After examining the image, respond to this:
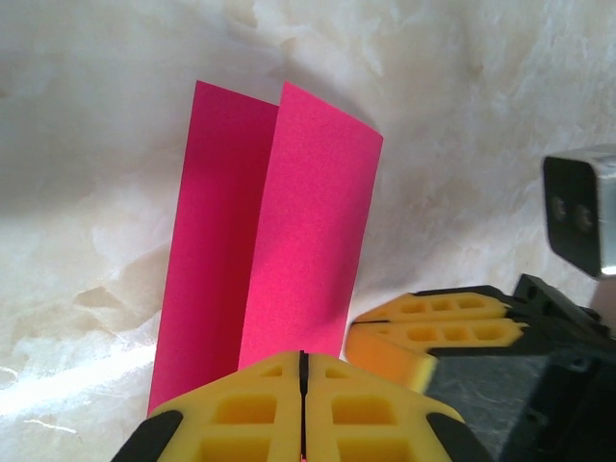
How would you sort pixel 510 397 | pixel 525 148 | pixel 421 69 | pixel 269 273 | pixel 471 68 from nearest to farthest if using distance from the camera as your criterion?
pixel 510 397 → pixel 269 273 → pixel 421 69 → pixel 471 68 → pixel 525 148

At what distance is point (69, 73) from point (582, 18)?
0.351 m

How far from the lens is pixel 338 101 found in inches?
6.82

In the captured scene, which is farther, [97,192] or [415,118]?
[415,118]

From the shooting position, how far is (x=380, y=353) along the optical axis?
14.1 centimetres

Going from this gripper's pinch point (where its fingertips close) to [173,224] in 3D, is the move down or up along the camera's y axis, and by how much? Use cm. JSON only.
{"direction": "up", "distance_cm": 3.8}

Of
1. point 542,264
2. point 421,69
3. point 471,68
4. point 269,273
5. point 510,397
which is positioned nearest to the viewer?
point 510,397

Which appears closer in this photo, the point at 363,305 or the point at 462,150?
the point at 363,305

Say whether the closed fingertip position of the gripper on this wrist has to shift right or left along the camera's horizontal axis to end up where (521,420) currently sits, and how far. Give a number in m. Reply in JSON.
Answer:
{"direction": "right", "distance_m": 0.074}

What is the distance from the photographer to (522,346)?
124 millimetres

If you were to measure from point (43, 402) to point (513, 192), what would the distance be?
305mm

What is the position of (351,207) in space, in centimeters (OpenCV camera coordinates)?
(2.5, -1.3, 18.7)

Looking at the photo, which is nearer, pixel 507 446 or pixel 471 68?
pixel 507 446

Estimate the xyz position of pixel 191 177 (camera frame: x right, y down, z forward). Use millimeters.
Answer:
(-42, -21, 143)

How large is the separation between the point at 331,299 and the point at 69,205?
121 millimetres

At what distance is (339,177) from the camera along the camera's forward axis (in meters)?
0.175

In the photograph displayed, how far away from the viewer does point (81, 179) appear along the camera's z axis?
0.123 meters

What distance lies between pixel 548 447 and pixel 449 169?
0.498 feet

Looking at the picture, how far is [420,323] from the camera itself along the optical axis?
0.148 m

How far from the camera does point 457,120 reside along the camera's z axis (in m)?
0.226

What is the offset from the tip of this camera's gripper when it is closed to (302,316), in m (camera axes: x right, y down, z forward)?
(0.000, 0.004, 0.083)

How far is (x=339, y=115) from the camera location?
0.167 m

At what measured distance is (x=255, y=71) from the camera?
0.486 feet

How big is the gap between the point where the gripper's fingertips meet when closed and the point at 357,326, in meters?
0.064

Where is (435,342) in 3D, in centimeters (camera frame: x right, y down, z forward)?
(4.8, 3.9, 13.5)

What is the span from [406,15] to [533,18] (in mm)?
125

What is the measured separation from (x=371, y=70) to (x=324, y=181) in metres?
0.061
